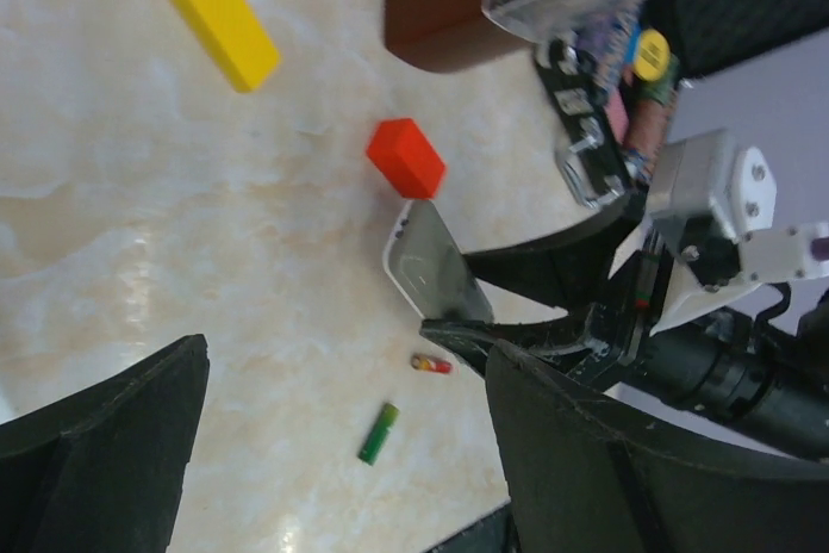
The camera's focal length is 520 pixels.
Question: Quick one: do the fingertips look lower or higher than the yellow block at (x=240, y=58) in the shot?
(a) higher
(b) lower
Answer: b

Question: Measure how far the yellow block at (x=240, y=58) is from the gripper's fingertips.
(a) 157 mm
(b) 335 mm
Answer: a

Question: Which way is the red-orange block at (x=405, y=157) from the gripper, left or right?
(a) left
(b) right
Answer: b

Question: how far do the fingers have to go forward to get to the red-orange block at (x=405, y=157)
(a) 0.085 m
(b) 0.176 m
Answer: b

